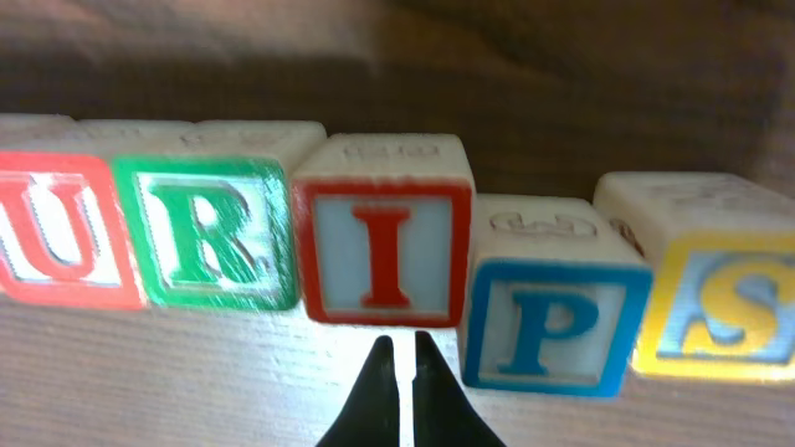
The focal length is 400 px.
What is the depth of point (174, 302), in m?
0.08
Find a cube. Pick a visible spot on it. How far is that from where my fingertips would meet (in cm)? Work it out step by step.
Where the fingertips would meet: pixel (392, 369), depth ≈ 9.5 cm
Cube: pixel (381, 185), depth ≈ 6.3 cm
Forward = object depth − fingertip depth = 6.3 − 9.5 = -3.2 cm
Right of the fingertips ≈ -0.2 cm
Down from the fingertips ≈ -4.0 cm
Straight-line distance = √(forward² + right² + down²) = √((-3.2)² + (-0.2)² + (-4.0)²) = 5.1 cm
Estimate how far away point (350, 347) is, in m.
0.12
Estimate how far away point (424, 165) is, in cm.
6.8
